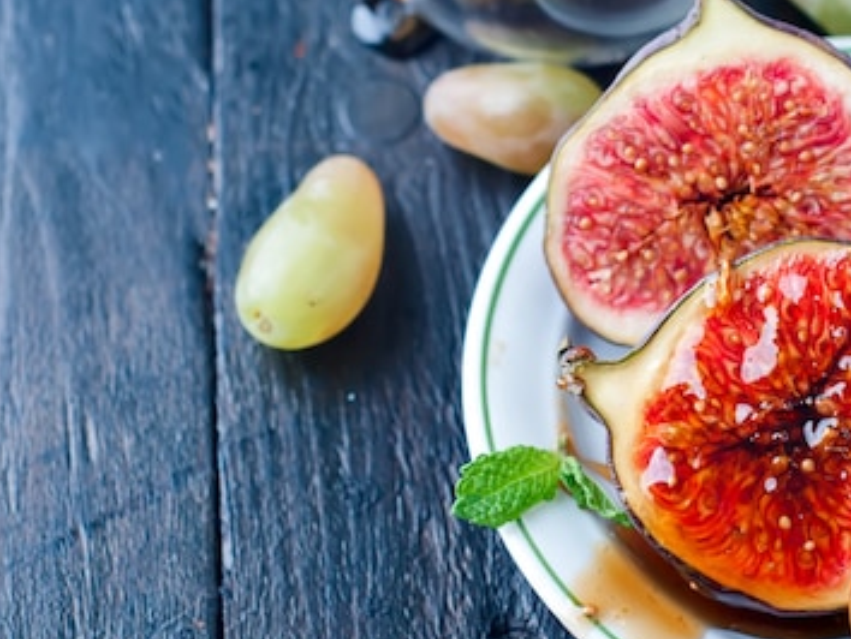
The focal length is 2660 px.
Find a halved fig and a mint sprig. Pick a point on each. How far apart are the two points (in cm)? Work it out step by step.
Halved fig: pixel (787, 419), depth ≈ 37.3 cm
Mint sprig: pixel (525, 486), depth ≈ 38.3 cm
Offset across the image ≈ 3.9 cm
Depth offset = 38.3 - 37.3 = 1.0 cm
Straight-line distance = √(offset across the image² + depth offset²) = √(3.9² + 1.0²) = 4.0 cm
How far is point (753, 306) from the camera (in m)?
0.370
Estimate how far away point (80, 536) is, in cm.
40.8
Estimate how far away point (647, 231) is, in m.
0.394
